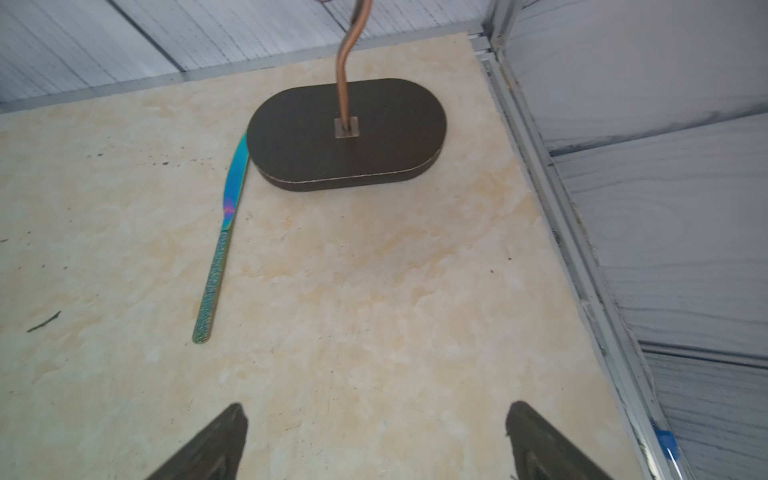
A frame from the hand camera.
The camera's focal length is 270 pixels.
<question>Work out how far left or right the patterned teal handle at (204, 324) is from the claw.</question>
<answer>16.5cm to the left</answer>
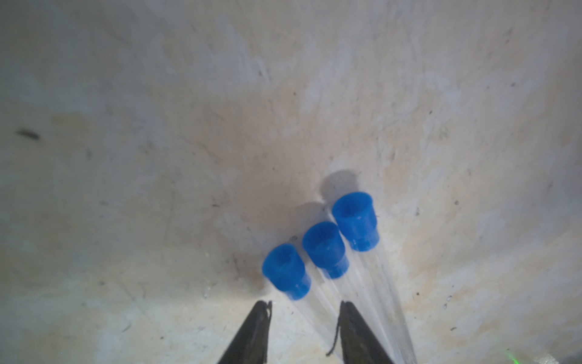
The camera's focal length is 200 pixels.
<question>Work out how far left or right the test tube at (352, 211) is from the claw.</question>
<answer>2.1cm to the right</answer>
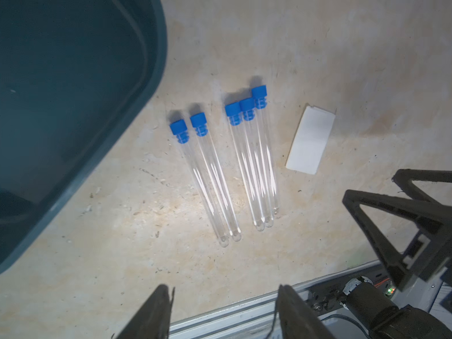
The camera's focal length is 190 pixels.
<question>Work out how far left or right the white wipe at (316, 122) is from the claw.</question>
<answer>12.4cm to the right</answer>
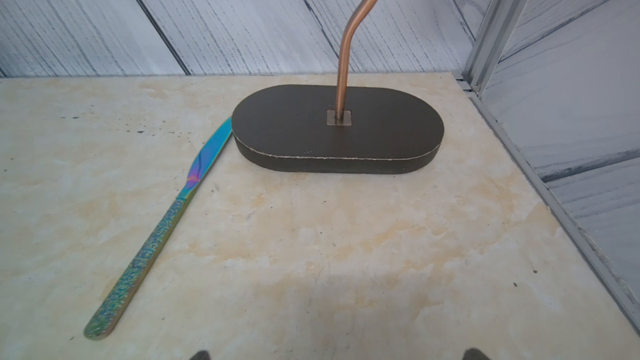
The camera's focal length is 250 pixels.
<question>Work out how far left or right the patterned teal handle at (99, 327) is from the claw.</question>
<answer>14.5cm to the left</answer>
